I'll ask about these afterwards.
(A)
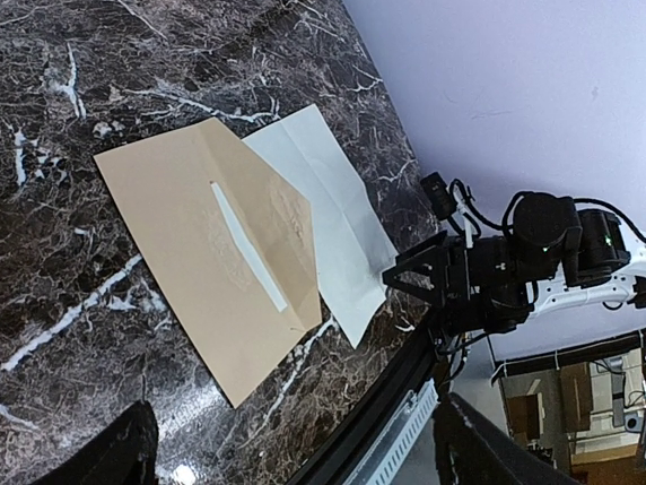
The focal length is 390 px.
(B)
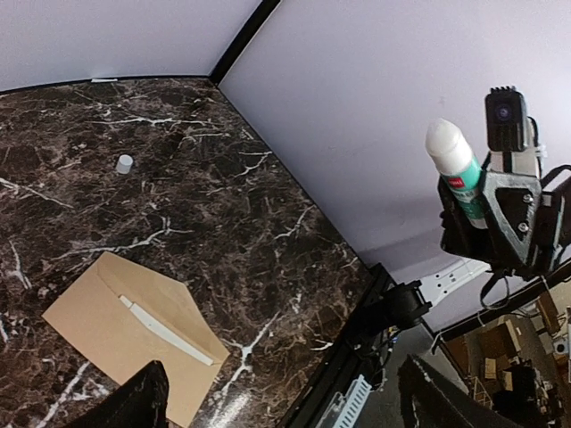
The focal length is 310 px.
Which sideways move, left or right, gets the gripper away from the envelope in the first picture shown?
right
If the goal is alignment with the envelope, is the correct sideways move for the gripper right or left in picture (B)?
left
